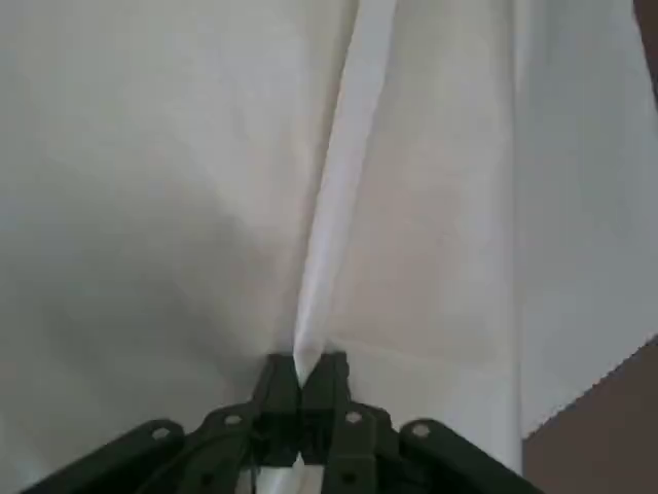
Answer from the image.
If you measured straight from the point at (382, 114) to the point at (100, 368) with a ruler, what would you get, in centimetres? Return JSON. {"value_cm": 14.8}
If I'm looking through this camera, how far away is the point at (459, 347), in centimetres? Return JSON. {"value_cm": 18.0}
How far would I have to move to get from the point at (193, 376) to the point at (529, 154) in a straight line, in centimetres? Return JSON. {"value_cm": 18.3}
